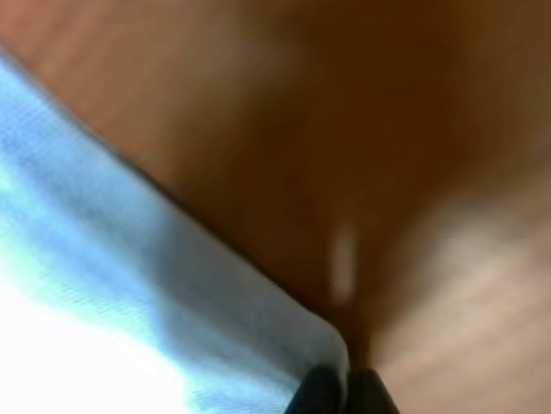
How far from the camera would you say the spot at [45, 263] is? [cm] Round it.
~9 cm
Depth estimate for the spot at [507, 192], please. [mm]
~76 mm
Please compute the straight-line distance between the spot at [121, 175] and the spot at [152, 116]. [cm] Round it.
~1 cm
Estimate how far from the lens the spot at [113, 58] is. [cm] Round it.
~8 cm
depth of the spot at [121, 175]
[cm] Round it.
~8 cm
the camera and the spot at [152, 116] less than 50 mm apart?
no
